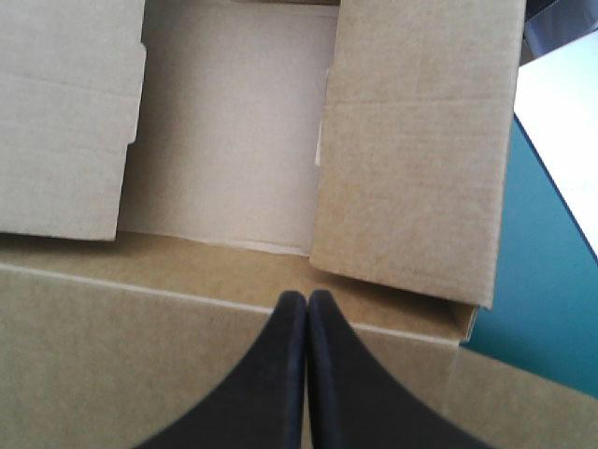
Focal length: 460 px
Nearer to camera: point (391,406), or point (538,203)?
point (391,406)
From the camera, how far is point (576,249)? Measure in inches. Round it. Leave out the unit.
12
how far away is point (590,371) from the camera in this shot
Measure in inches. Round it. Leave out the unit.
11
